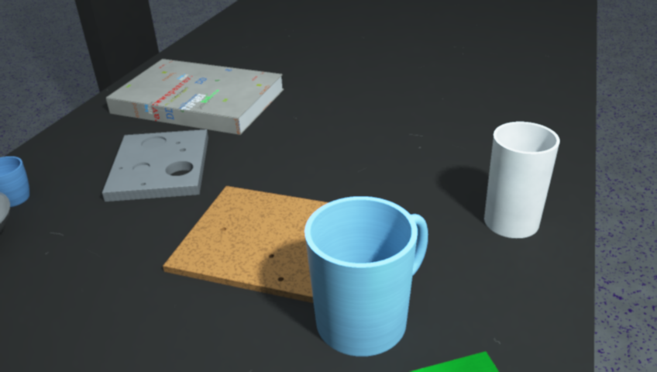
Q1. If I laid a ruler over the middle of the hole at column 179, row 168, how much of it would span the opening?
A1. 1.4 in

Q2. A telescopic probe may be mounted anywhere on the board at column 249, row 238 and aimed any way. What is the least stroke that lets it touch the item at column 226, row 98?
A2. 5.8 in

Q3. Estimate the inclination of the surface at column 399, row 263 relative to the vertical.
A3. 2°

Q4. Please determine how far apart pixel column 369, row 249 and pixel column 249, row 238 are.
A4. 6.3 in

